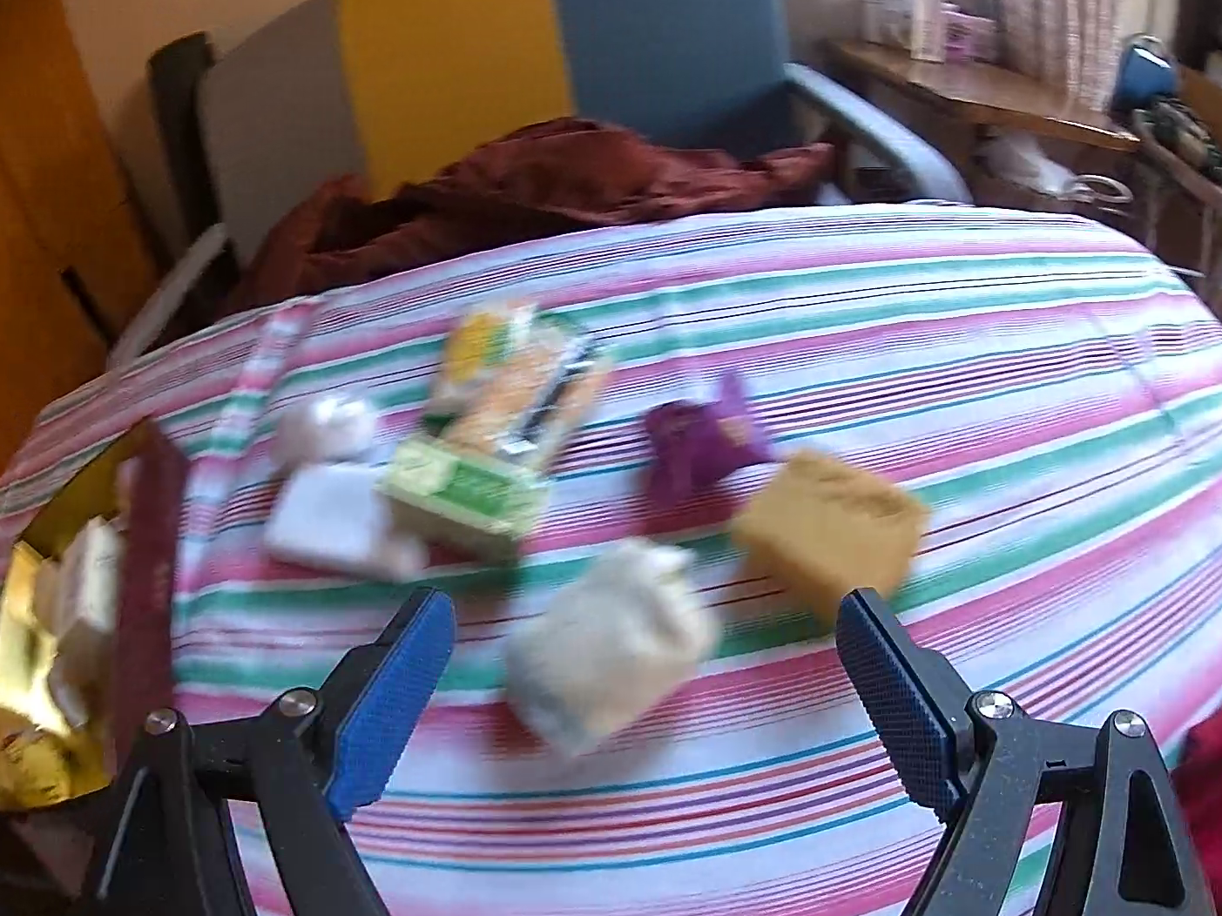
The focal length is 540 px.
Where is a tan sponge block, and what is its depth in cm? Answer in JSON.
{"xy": [827, 526], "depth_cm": 19.4}
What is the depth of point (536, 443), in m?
0.252
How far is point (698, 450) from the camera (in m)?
0.232
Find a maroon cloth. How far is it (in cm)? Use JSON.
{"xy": [556, 176], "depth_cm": 47.1}
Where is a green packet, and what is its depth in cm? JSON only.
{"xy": [483, 507], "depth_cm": 21.4}
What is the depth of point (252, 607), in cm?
22.3
